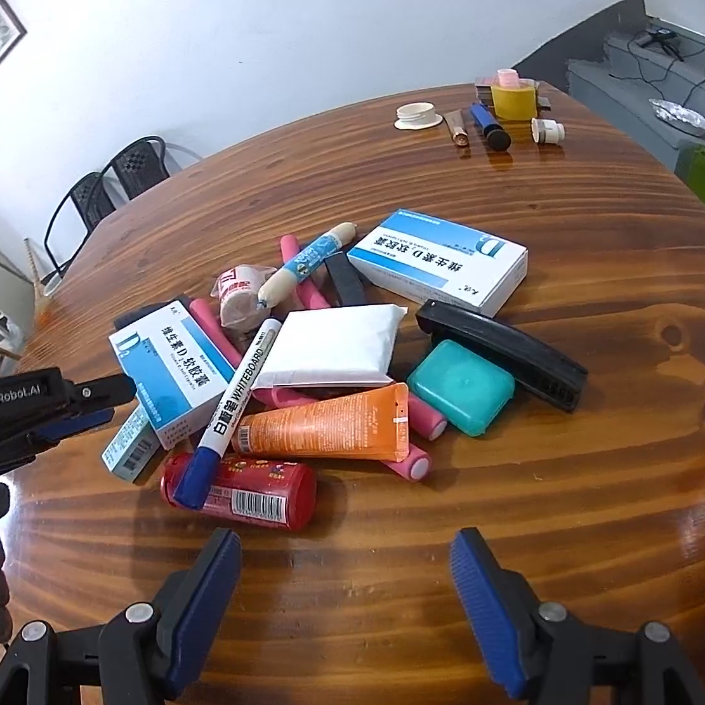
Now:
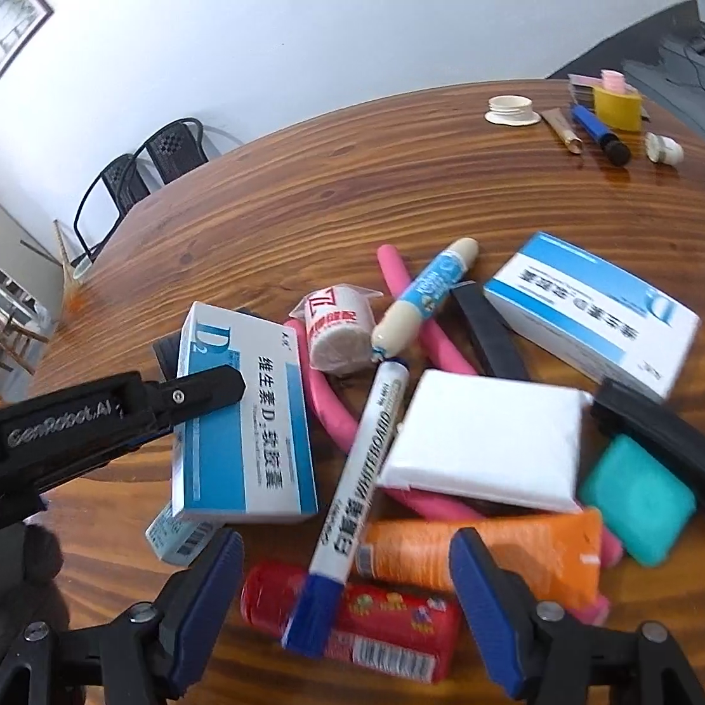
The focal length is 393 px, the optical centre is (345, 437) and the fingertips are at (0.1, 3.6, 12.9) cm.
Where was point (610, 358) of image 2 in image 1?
[437, 287]
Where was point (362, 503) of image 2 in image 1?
[236, 402]
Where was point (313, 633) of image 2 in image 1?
[199, 485]
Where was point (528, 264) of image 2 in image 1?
[382, 232]
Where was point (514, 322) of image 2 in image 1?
[369, 275]
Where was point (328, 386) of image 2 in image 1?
[233, 337]
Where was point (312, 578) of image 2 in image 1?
[197, 451]
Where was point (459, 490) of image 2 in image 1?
[304, 382]
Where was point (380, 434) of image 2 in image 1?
[256, 357]
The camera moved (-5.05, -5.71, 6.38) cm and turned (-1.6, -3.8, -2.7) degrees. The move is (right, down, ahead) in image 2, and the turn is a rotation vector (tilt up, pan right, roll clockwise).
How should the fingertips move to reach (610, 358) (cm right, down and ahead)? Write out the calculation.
Same point in image 1: (437, 287)
Lens distortion: too large to triangulate
Depth: about 14.8 cm
Right of the camera: about 12.2 cm
Down from the camera: about -3.6 cm
Offset = (right, down, depth) - fingertips = (12.2, -3.6, 14.8) - (0.1, 3.6, 12.9) = (12.1, -7.2, 1.9) cm
Between the fingers? no
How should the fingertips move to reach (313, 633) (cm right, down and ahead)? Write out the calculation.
Same point in image 1: (199, 485)
Lens distortion: too large to triangulate
Depth: about 13.2 cm
Right of the camera: about -1.2 cm
Down from the camera: about 7.3 cm
Offset = (right, down, depth) - fingertips = (-1.2, 7.3, 13.2) - (0.1, 3.6, 12.9) = (-1.3, 3.7, 0.3) cm
Between the fingers? no
